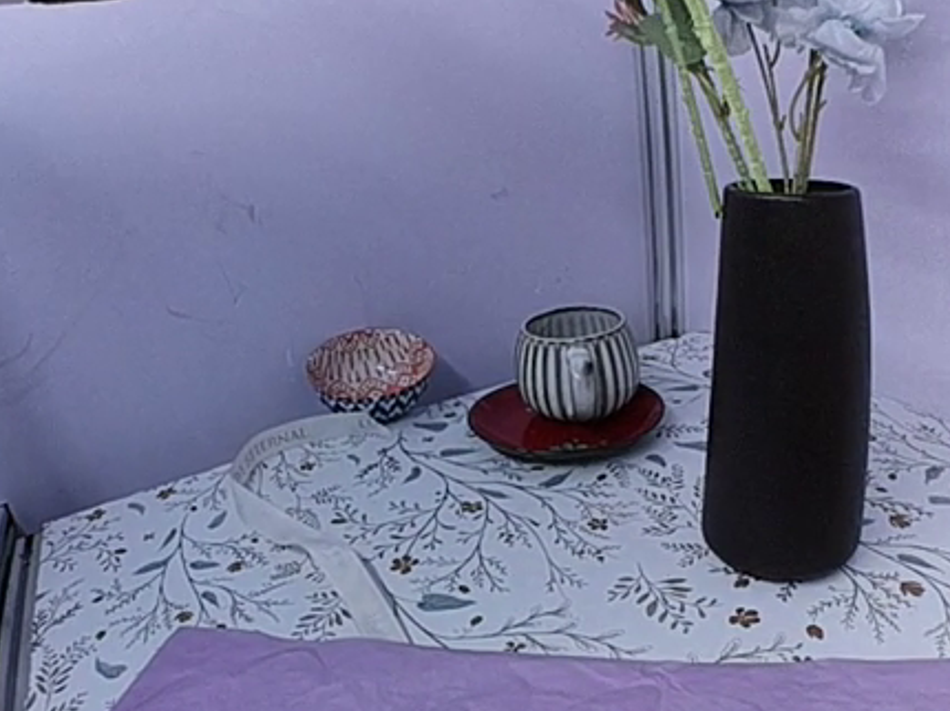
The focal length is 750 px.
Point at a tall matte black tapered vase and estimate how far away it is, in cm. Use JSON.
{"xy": [792, 385], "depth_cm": 35.0}
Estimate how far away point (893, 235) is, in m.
0.552
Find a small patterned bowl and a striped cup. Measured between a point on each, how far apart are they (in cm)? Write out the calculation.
Small patterned bowl: pixel (374, 369), depth ~ 67.5 cm
Striped cup: pixel (579, 374), depth ~ 53.5 cm
Gap in the image plane ~ 16.9 cm
Depth gap = 67.5 - 53.5 = 14.0 cm
Distance = sqrt(gap in the image plane**2 + depth gap**2) = sqrt(16.9**2 + 14.0**2) = 21.9 cm
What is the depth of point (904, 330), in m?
0.575
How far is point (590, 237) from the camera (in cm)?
78.1
